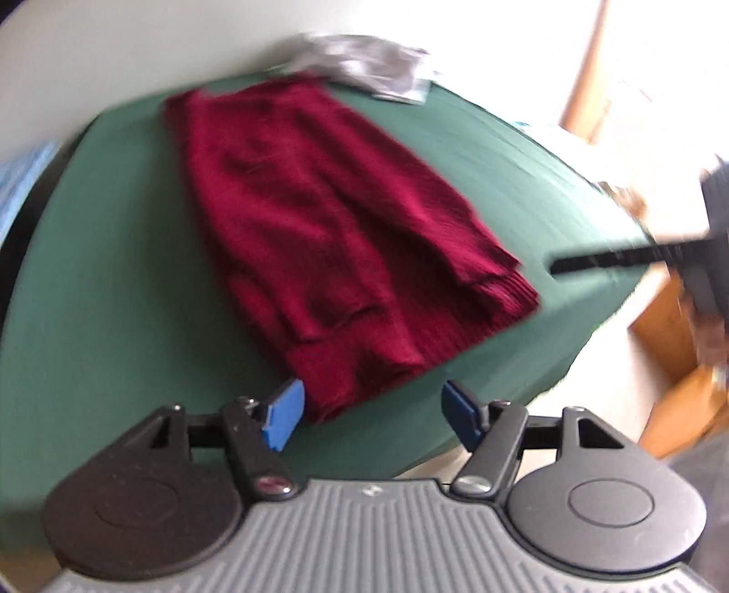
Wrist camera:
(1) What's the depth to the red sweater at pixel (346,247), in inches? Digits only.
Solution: 9.3
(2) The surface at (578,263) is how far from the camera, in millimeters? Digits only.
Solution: 194
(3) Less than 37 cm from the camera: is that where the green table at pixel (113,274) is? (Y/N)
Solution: Y
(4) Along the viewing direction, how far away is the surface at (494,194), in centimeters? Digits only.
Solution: 35.0
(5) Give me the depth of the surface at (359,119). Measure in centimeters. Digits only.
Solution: 38.8
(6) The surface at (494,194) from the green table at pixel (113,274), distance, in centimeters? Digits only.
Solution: 37.9
